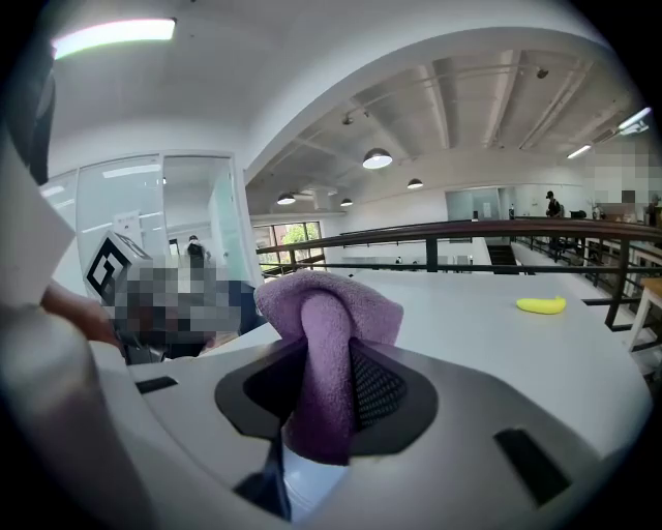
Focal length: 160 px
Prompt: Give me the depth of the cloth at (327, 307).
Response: 8 cm

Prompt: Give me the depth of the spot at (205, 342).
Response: 16 cm

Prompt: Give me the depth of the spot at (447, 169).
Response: 445 cm

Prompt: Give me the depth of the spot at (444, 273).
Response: 67 cm

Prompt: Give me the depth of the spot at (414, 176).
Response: 525 cm

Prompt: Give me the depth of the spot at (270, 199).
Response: 510 cm

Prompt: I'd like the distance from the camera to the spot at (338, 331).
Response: 8 cm

